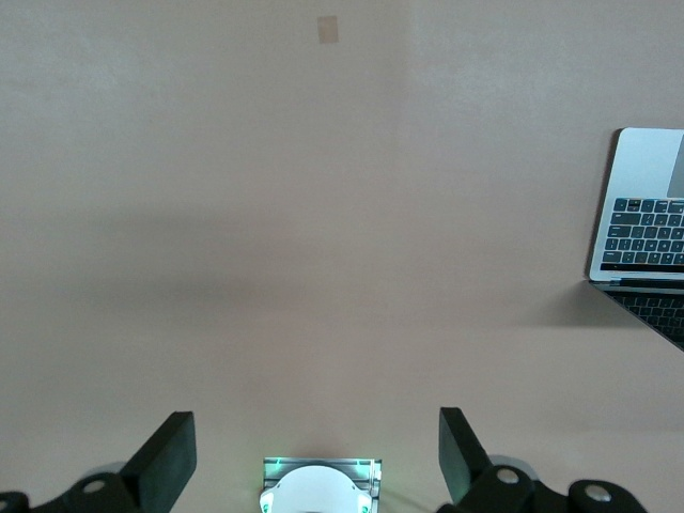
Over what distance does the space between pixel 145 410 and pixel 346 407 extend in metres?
0.319

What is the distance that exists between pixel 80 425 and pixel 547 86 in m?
0.849

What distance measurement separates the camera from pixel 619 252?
1.901ft

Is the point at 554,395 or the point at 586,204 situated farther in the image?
the point at 554,395

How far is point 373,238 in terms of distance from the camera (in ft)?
1.886

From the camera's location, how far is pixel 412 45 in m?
0.506

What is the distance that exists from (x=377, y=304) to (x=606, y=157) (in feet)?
1.200

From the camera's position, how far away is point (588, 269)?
1.937 ft

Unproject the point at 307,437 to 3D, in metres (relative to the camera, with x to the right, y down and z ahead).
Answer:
(-0.062, 0.286, 0.669)

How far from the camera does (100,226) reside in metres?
0.566

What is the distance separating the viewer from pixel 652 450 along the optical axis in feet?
2.238

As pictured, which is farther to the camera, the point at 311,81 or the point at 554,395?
the point at 554,395

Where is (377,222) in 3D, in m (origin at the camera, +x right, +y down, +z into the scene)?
(0.044, -0.053, 0.569)

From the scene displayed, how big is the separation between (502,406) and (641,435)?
0.797ft

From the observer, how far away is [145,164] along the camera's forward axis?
54.3 centimetres

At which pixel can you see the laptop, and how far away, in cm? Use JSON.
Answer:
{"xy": [642, 171], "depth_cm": 54.7}

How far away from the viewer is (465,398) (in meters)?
0.650

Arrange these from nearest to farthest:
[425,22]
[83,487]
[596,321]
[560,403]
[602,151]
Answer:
[83,487] → [425,22] → [602,151] → [596,321] → [560,403]
